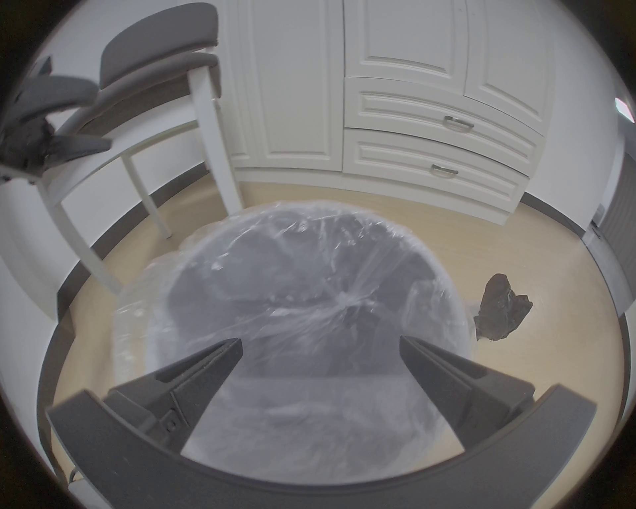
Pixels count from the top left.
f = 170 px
Which is nearer in depth, the point at column 401, row 107 or the point at column 337, row 275? Reply in plain English.
=> The point at column 337, row 275, it seems.
Depth of the point at column 354, row 296 from the viewer? In cm, please. Reply in plain English.
=> Approximately 18.2 centimetres.
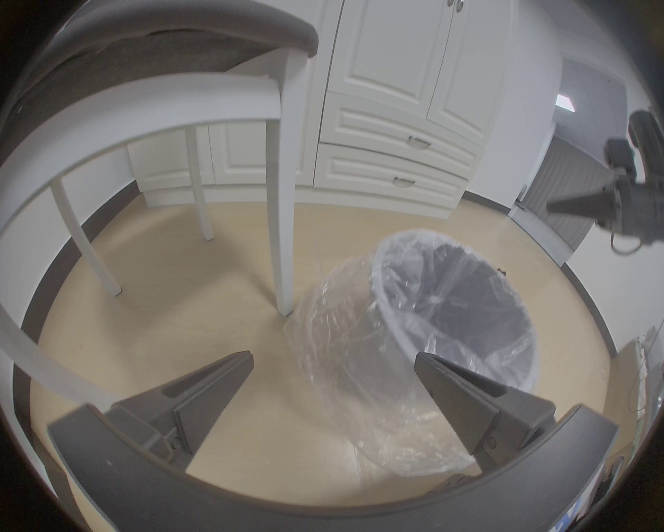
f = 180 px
Which is nearer in depth, the point at column 198, row 360 or the point at column 250, row 413? Reply in plain English.
=> The point at column 250, row 413, it seems.
Depth of the point at column 320, row 413 from the viewer? In cm, please. Reply in plain English.
=> Approximately 25.1 centimetres.
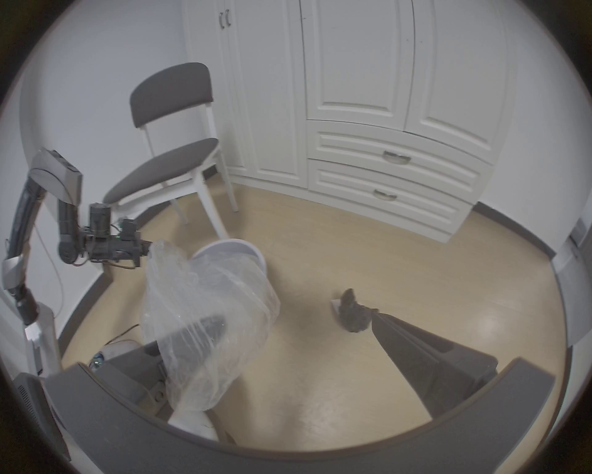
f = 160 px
Which is nearer in depth, the point at column 343, row 376 or the point at column 158, row 233? Reply in plain English.
=> The point at column 343, row 376, it seems.
Depth of the point at column 289, row 195 from the viewer? In cm, please. Reply in plain English.
=> Approximately 98.6 centimetres.
